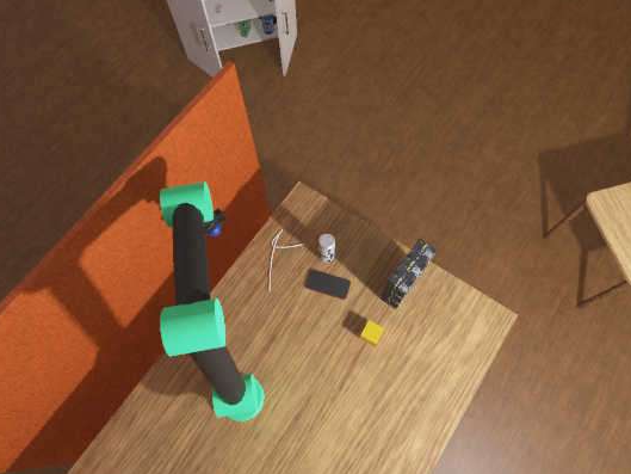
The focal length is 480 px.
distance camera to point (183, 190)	4 ft
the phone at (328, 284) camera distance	5 ft
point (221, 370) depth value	4 ft
